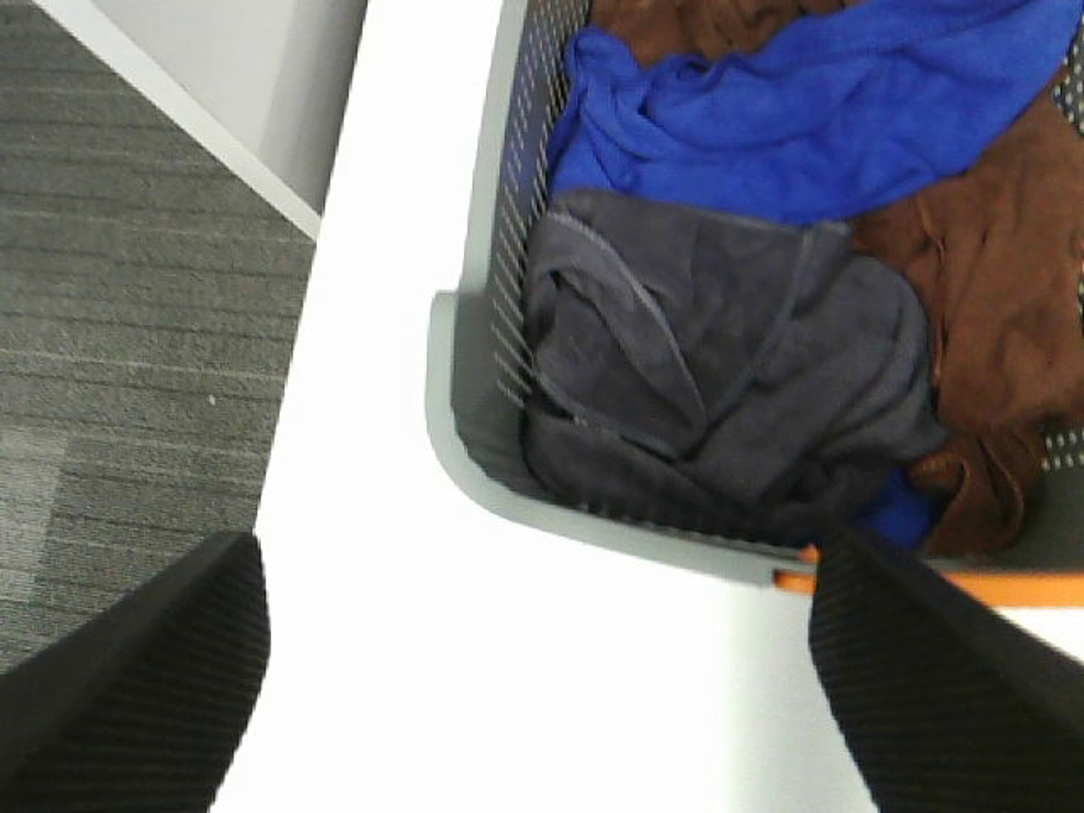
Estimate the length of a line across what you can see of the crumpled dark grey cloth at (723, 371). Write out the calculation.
Actual size ≈ 18.5 cm
Edges: (526, 343), (934, 402)
Size in pixels = √((934 - 526)² + (402 - 343)²) = 412 px
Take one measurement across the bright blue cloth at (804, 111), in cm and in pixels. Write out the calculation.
Actual size ≈ 21.9 cm
Edges: (564, 111), (1020, 111)
Size in pixels = 1020 - 564 = 456 px
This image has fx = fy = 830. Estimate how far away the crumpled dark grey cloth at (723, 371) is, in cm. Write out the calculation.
Depth = focal length · actual size / size in pixels = 830 · 18.5 / 412 = 37.3 cm
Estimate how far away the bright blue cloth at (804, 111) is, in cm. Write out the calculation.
Depth = focal length · actual size / size in pixels = 830 · 21.9 / 456 = 39.9 cm
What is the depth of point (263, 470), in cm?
128.0
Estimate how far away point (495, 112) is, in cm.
34.1
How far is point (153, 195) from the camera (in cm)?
141.8
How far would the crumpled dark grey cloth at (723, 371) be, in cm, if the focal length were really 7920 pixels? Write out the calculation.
Depth = focal length · actual size / size in pixels = 7920 · 18.5 / 412 = 355.6 cm
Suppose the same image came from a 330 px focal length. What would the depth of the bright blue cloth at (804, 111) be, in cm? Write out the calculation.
Depth = focal length · actual size / size in pixels = 330 · 21.9 / 456 = 15.8 cm
